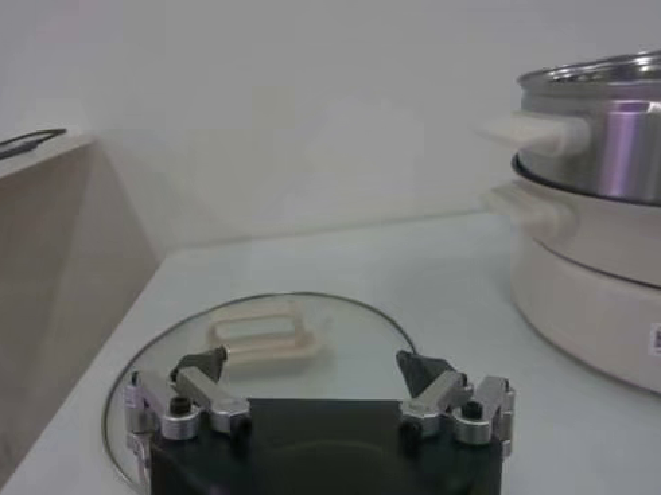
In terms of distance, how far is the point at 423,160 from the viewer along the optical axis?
2.249 feet

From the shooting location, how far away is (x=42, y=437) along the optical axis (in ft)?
1.130

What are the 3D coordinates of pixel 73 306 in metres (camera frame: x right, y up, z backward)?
(-0.459, -0.104, -0.754)

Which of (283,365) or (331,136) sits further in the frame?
(331,136)

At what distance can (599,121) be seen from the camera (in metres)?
0.290

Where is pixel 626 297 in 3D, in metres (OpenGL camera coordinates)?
(0.201, -0.034, -0.315)

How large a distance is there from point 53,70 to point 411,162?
1.774 feet

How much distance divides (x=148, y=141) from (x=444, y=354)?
0.518 meters

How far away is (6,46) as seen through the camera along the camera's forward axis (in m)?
0.587

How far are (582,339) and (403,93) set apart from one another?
0.421 m

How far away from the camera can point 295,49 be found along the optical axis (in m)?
0.614

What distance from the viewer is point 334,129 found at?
0.660 metres

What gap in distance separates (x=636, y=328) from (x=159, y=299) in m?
0.486

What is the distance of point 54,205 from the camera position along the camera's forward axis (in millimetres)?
681

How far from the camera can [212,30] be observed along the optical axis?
59.7 centimetres

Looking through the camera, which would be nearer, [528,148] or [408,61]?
[528,148]

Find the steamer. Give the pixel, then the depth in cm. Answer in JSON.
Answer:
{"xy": [625, 215], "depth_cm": 29.4}

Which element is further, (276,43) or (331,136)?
(331,136)
